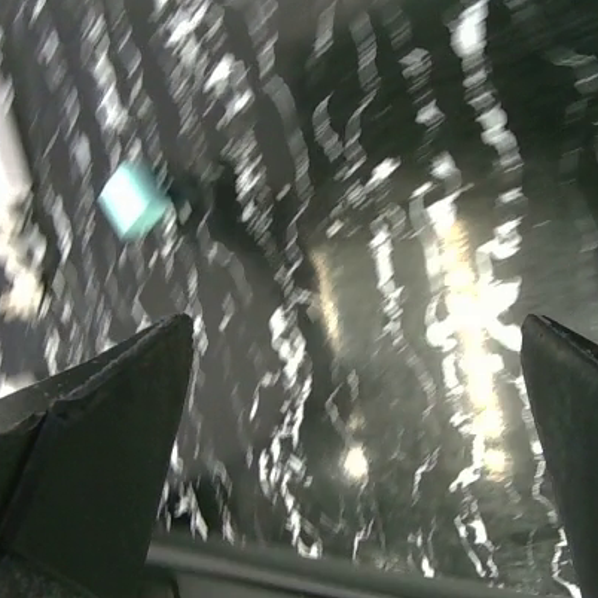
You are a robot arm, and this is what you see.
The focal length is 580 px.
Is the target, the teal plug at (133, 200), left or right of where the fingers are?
left
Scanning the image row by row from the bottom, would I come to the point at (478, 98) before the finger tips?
no
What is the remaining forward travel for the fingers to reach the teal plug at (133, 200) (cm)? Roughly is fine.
25 cm
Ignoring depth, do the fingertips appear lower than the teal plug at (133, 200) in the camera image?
yes
